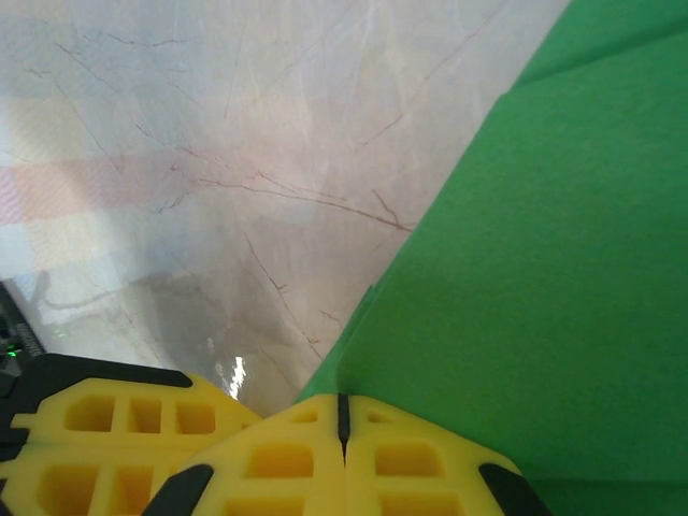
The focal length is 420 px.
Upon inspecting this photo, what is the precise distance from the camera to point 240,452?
0.067 meters

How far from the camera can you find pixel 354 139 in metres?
0.074

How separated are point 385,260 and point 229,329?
0.065 m

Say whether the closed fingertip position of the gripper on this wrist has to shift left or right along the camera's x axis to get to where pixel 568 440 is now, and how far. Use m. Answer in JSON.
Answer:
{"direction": "right", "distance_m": 0.032}

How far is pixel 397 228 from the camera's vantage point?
73mm

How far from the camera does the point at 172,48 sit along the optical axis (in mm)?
103

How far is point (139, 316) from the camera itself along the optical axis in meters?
0.171

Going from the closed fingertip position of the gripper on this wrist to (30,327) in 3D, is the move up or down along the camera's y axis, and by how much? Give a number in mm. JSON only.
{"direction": "down", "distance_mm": 23}

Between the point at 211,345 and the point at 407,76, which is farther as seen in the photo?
the point at 211,345

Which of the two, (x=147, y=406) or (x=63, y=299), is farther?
(x=63, y=299)

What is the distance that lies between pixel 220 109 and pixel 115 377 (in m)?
0.073

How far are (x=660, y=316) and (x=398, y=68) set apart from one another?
4.8cm

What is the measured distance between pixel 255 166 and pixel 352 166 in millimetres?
28

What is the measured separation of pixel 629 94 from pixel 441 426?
0.057 meters

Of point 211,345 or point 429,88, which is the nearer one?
point 429,88

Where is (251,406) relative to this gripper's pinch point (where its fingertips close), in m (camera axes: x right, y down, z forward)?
(-0.028, 0.010, 0.035)

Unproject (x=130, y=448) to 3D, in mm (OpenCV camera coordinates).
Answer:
(-46, 42, 92)

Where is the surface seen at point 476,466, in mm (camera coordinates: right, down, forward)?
(20, 31, 62)

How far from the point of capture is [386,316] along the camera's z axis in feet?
0.251

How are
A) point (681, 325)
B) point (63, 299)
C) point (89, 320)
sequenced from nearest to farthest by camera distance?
1. point (681, 325)
2. point (89, 320)
3. point (63, 299)

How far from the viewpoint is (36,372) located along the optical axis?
0.101m

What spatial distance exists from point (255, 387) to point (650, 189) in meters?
0.106

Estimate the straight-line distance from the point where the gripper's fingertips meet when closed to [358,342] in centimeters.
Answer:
2.1

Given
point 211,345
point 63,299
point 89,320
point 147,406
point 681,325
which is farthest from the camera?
point 63,299

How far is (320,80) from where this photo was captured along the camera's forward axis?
0.246ft

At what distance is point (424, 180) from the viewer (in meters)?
0.067

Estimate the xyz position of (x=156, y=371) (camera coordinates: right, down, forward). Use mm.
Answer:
(-50, 31, 115)
